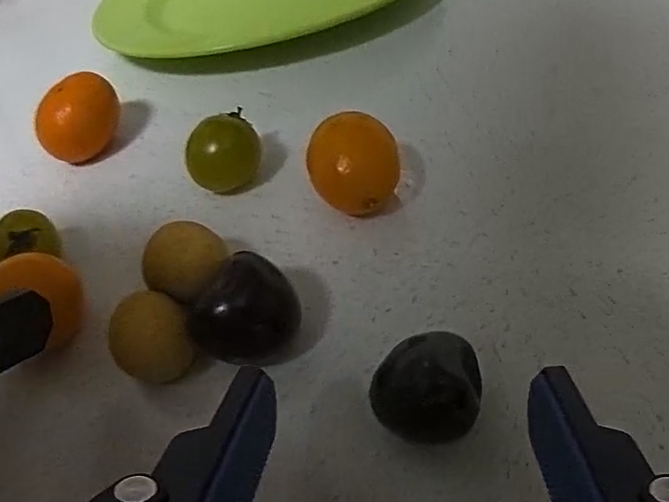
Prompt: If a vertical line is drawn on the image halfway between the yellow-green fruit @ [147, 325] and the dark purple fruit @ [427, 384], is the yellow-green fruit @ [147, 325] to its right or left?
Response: left

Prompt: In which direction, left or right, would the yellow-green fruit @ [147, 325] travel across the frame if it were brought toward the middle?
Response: right

